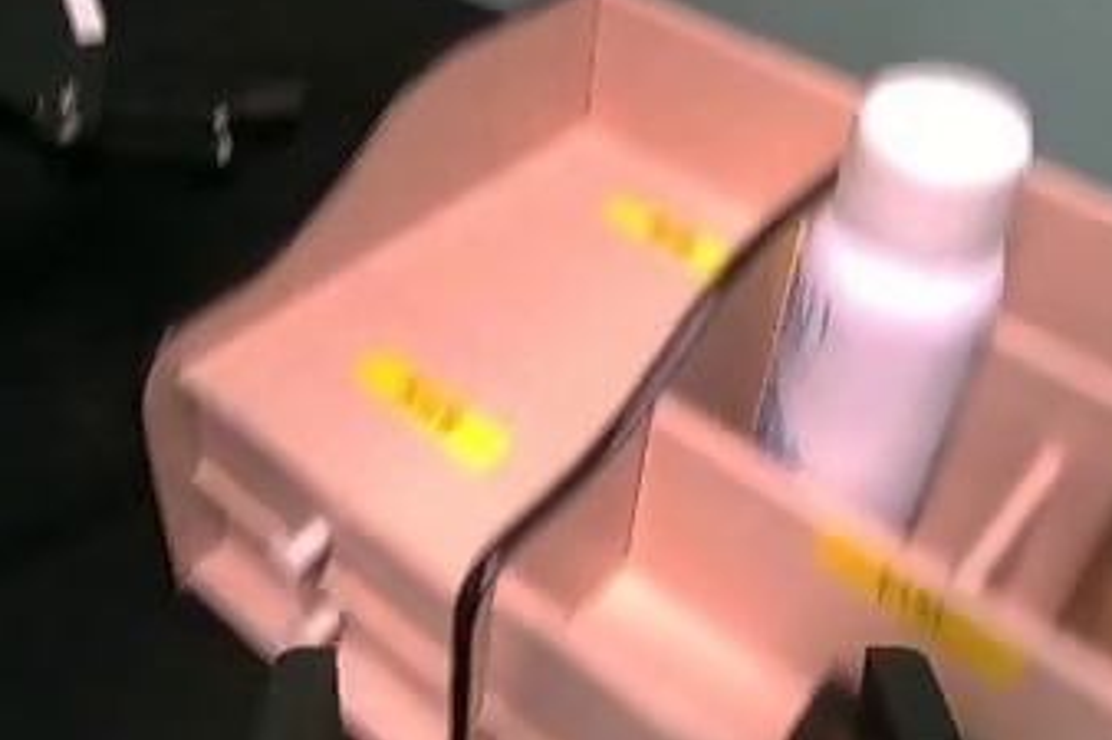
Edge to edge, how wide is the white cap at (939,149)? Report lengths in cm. 3.3
